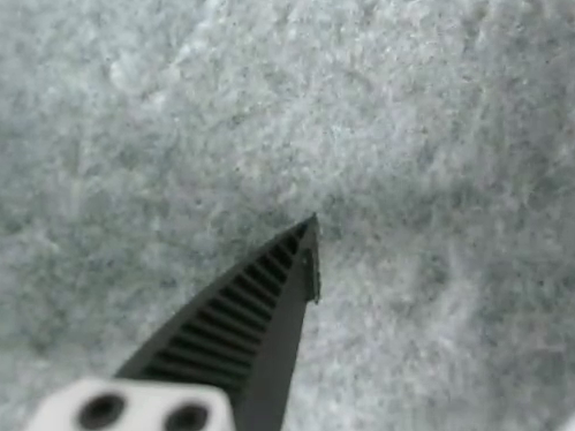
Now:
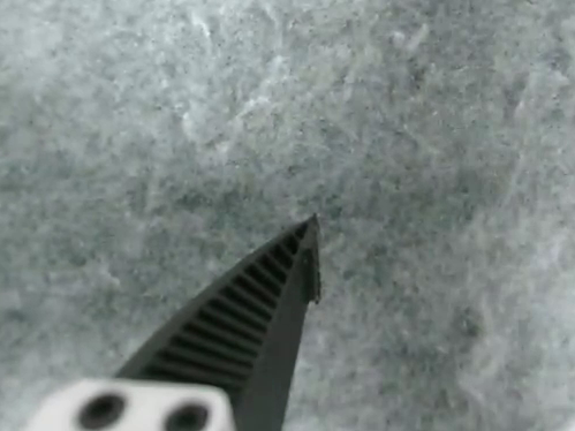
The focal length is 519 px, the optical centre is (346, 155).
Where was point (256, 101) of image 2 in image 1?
[192, 47]
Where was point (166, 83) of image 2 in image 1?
[93, 33]
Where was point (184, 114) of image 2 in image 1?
[113, 65]
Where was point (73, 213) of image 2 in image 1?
[3, 178]
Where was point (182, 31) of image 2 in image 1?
out of view
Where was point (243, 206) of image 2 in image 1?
[186, 160]
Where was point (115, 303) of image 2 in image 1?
[58, 270]
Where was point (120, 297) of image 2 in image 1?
[62, 263]
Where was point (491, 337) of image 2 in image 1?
[461, 282]
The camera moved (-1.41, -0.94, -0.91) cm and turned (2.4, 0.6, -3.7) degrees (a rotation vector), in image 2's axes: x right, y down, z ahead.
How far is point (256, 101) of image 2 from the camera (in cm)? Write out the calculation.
In image 1: (192, 47)
Lens distortion: small
Without the rotation = (192, 47) rotated by (-2.4, -0.6, 3.7) degrees = (194, 59)
Shift in x = 194 - 256 = -62 px
Pixels from centre = 194 - 346 = -152 px
Depth = (focal length * move right - pixels from centre * move ahead) / shift = (519 * (-1.41) - (-152) * (-0.91)) / (-62) = (-731.79 - 138.32) / (-62) = -870.11 / (-62) = 14.0 cm
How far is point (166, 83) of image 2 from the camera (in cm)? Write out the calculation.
In image 1: (93, 33)
Lens distortion: small
Without the rotation = (93, 33) rotated by (-2.4, -0.6, 3.7) degrees = (96, 39)
Shift in x = 96 - 166 = -70 px
Pixels from centre = 96 - 346 = -250 px
Depth = (focal length * move right - pixels from centre * move ahead) / shift = (519 * (-1.41) - (-250) * (-0.91)) / (-70) = (-731.79 - 227.5) / (-70) = -959.29 / (-70) = 13.7 cm
